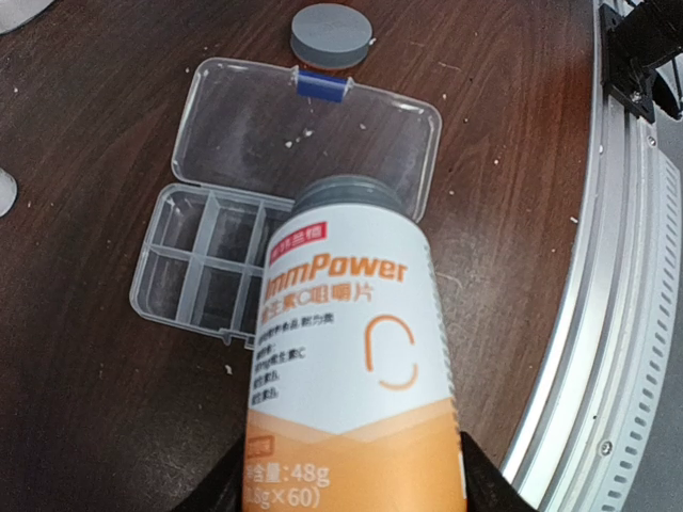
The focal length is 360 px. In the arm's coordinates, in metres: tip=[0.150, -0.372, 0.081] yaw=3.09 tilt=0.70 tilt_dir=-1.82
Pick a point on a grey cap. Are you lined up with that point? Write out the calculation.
Grey cap: at (331, 32)
Spot straight below the gripper: (354, 453)
Offset right in the image ~ -0.008 m
Offset up in the image ~ 0.216 m
Image right, in the arm's axes = (cos(yaw), sin(yaw)) = (cos(3.09), sin(3.09)) = (-0.999, 0.052)
Image up, in the arm's axes = (-sin(yaw), cos(yaw)) = (-0.052, -0.999)
Move = offset right * image right + offset up * image up = -0.008 * (-0.999, 0.052) + 0.216 * (-0.052, -0.999) = (-0.003, -0.216) m
New position = tip + move = (0.150, -0.372) + (-0.003, -0.216) = (0.147, -0.588) m
Length of the move = sqrt((-0.003)**2 + (-0.216)**2) = 0.216 m
Lined up (within 0.02 m)? 0.216 >= 0.02, so no
